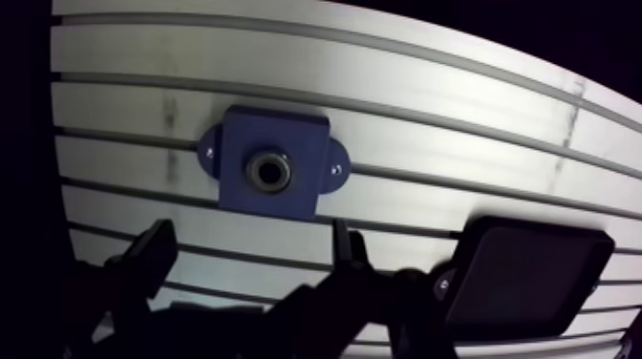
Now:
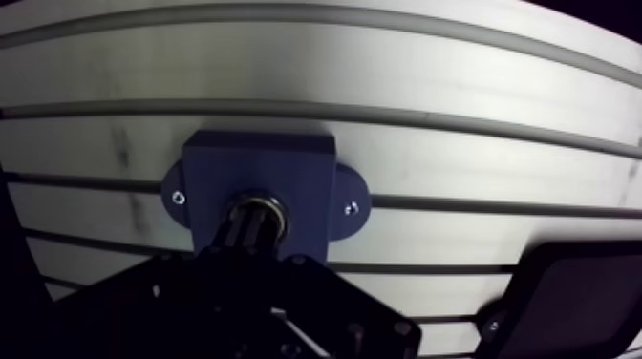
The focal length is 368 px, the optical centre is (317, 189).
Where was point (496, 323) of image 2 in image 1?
[446, 281]
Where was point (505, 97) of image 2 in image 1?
[453, 101]
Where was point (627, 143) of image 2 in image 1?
[554, 143]
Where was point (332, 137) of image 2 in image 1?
[327, 119]
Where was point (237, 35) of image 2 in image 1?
[270, 41]
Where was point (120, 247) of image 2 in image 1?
[150, 195]
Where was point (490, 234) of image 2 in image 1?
[440, 203]
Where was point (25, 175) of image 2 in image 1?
[72, 130]
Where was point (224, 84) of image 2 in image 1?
[256, 74]
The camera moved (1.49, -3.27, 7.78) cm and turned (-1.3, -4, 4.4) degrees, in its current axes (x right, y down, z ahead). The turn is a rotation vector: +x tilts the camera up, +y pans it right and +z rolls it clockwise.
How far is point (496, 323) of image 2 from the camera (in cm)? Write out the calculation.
In image 1: (446, 281)
Lens distortion: too large to triangulate
Depth by eye: about 24.5 cm
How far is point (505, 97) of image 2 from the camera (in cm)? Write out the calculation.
In image 1: (453, 101)
Lens distortion: too large to triangulate
Depth by eye: about 17.7 cm
